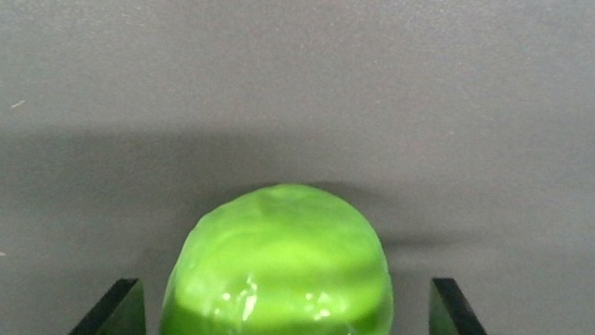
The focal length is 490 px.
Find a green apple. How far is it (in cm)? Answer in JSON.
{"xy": [276, 323], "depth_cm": 12.3}
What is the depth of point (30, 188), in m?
0.19
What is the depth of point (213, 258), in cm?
13.3
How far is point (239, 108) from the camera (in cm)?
18.4
